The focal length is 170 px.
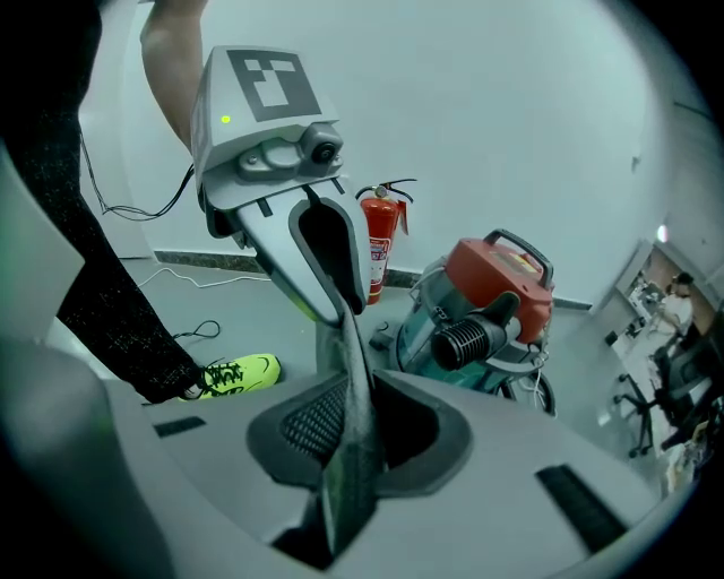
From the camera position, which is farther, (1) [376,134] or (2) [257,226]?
(1) [376,134]

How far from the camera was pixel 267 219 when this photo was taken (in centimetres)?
9.0

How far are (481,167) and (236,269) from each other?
115.1cm

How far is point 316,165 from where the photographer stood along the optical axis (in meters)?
0.102

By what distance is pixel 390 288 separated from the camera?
811 mm

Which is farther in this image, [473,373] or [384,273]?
[384,273]

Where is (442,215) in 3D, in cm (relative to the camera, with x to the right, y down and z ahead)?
(30.8, -27.7, 58.6)

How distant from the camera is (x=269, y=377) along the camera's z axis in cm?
40.2

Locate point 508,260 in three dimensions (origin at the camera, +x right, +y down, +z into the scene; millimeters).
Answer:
(253, -47, 240)

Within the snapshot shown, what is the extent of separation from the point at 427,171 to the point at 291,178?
0.571 metres

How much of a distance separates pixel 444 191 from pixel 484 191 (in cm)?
17.0

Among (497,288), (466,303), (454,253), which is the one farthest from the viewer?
(454,253)

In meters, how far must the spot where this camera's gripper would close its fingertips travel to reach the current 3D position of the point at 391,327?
0.432

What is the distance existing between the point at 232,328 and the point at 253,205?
2.069 feet

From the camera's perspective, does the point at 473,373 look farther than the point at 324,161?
Yes

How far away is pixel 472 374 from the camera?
267mm

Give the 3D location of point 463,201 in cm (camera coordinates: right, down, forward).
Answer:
(37.9, -32.3, 54.4)

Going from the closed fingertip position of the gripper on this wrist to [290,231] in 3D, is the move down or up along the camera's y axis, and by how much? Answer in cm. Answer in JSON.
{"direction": "up", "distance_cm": 8.8}

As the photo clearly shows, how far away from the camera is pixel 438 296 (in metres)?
0.288

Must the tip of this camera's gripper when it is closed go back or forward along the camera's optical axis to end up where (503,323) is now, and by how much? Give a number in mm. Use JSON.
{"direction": "forward", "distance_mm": 71}

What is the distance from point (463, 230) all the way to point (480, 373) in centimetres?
57.1

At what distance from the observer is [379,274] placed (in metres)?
0.622

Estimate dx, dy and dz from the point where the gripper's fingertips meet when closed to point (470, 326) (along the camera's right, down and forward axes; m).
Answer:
(0.138, -0.006, 0.078)

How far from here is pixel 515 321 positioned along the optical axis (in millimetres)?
187

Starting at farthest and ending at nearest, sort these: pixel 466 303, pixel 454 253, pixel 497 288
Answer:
1. pixel 454 253
2. pixel 466 303
3. pixel 497 288

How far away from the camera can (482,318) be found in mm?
189

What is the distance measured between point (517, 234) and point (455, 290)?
27.79 inches
